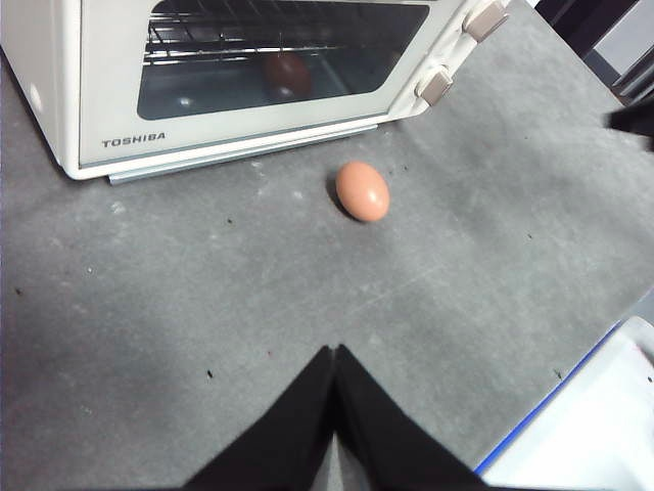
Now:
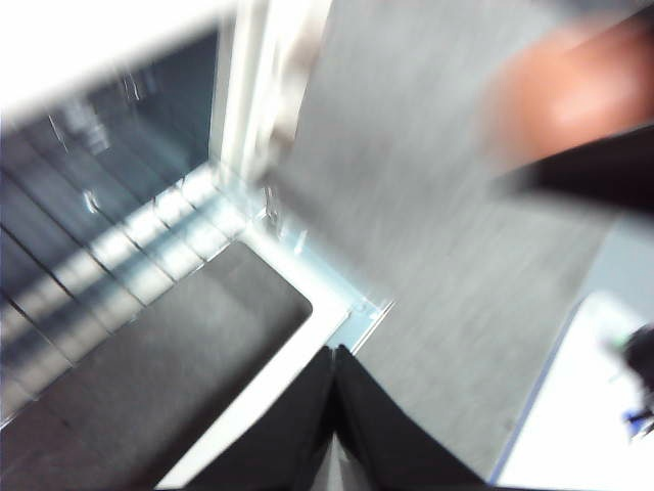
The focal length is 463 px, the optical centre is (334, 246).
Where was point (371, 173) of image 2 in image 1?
[479, 157]
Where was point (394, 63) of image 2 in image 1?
[509, 93]
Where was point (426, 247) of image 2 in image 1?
[513, 224]
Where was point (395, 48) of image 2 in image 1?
[512, 84]
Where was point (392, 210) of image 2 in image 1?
[491, 188]
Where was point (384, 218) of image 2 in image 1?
[484, 191]
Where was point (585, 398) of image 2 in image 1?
[623, 382]
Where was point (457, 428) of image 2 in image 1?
[516, 356]
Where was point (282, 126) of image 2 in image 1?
[448, 72]
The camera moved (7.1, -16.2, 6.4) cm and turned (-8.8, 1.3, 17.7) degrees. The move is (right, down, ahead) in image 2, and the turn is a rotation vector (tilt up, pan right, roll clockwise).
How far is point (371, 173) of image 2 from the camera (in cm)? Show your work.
In image 1: (479, 157)
Lens distortion: small
Without the rotation = (479, 157) rotated by (8.8, -1.3, -17.7) degrees = (428, 41)
Disparity in y = 41 - 173 = -132 px
Pixels from centre = 41 - 246 = -205 px
Depth = (focal length · move down - pixels from centre · move ahead) / disparity = (463 · (-16.2) - (-205) · 6.4) / (-132) = (-7500.6 - (-1312)) / (-132) = -6188.6 / (-132) = 46.9 cm
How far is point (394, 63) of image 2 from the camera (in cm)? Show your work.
In image 1: (509, 93)
Lens distortion: small
Without the rotation = (509, 93) rotated by (8.8, -1.3, -17.7) degrees = (440, -37)
Disparity in y = -37 - 63 = -100 px
Pixels from centre = -37 - 246 = -283 px
Depth = (focal length · move down - pixels from centre · move ahead) / disparity = (463 · (-16.2) - (-283) · 6.4) / (-100) = (-7500.6 - (-1811.2)) / (-100) = -5689.4 / (-100) = 56.9 cm
